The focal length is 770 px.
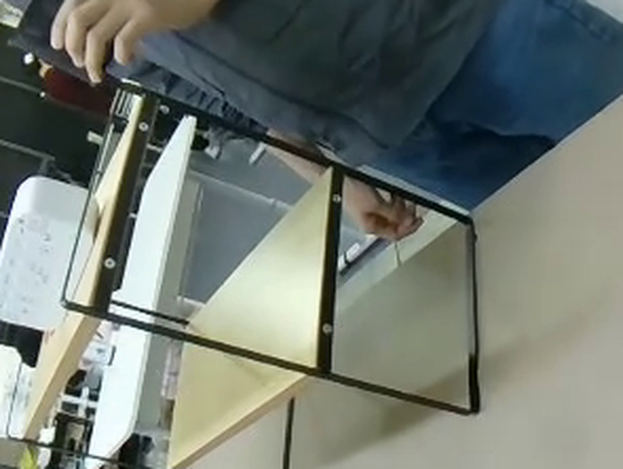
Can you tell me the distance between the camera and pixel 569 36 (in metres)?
0.81

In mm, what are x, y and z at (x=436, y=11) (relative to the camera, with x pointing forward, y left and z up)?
(788, -128, 241)

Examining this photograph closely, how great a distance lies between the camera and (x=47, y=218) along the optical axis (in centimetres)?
60.5

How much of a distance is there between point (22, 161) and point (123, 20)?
5818 mm

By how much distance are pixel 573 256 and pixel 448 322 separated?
0.17 metres

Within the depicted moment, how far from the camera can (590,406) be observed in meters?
0.52

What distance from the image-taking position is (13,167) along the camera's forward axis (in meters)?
5.99

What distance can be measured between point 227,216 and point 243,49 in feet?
5.76

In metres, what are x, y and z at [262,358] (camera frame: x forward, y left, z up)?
(0.605, 0.040, -0.098)

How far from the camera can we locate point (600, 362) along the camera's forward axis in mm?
526

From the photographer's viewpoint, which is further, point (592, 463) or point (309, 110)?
point (309, 110)

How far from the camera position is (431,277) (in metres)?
0.78

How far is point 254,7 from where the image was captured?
76.1 cm

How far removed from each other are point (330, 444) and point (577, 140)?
0.46 meters

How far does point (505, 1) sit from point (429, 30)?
9.4cm

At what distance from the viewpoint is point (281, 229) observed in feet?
2.48

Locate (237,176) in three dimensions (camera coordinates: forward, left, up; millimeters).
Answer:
(2612, 255, 202)

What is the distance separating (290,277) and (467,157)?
0.39 meters

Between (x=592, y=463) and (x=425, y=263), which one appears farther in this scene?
(x=425, y=263)

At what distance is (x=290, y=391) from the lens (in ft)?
2.07
